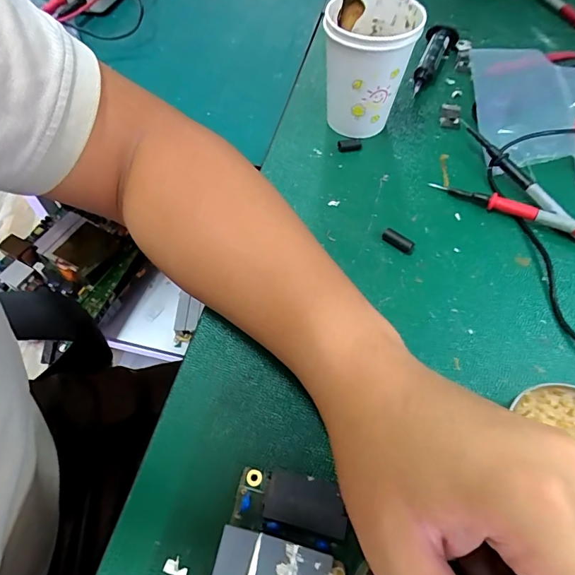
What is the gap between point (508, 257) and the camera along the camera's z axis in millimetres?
294

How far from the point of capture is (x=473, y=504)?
0.129m

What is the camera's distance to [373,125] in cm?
35.0

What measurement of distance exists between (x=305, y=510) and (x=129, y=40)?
0.523 meters

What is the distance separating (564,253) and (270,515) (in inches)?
10.44

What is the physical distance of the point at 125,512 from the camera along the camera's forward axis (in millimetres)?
208

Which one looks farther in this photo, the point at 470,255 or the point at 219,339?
the point at 470,255

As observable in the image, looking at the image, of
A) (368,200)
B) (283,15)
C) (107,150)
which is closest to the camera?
(107,150)

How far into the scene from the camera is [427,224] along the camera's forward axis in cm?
31.0

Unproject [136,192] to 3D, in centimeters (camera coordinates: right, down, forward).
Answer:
(-9.4, -5.9, 25.2)

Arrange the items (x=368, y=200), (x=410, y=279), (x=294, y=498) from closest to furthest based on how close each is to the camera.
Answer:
(x=294, y=498) → (x=410, y=279) → (x=368, y=200)

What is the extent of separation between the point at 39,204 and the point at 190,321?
0.505m

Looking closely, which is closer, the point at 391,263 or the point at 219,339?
the point at 219,339

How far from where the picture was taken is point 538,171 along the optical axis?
0.333m

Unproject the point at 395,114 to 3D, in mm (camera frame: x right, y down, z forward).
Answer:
(99, -159, 378)

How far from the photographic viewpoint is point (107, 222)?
856 mm

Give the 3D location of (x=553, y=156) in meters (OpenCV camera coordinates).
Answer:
(0.212, -0.105, 0.332)

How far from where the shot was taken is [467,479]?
0.431 ft

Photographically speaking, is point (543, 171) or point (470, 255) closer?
point (470, 255)

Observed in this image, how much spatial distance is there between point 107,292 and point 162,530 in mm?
701

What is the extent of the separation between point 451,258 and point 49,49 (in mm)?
279

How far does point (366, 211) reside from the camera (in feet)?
1.036

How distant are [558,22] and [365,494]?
1.861 feet
